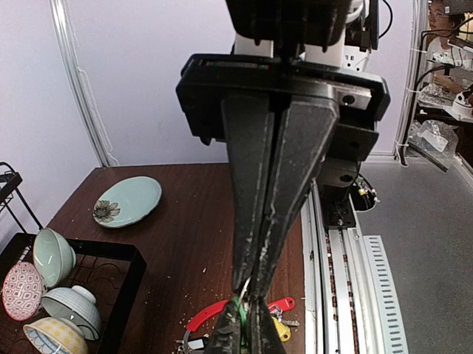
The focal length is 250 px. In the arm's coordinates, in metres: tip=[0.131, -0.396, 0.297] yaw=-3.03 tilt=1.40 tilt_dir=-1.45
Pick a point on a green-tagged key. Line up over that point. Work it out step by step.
Green-tagged key: at (242, 320)
Spot straight below the gripper: (245, 311)
Error right in the picture ≈ 0.000 m
Error up in the picture ≈ -0.011 m
Picture right, in the arm's axes = (cos(yaw), sin(yaw)) = (cos(-3.03), sin(-3.03)) = (-0.994, -0.111)
Picture up, in the arm's axes = (-sin(yaw), cos(yaw)) = (0.111, -0.994)
Move = error right × picture right + error up × picture up = 0.000 × (-0.994, -0.111) + (-0.011) × (0.111, -0.994) = (-0.001, 0.011) m
Target = tip + move = (0.131, -0.396) + (-0.001, 0.011) = (0.130, -0.385) m
Length of the move = √((-0.001)² + 0.011²) = 0.011 m
Already lined up (within 0.02 m)? 0.011 < 0.02, so yes
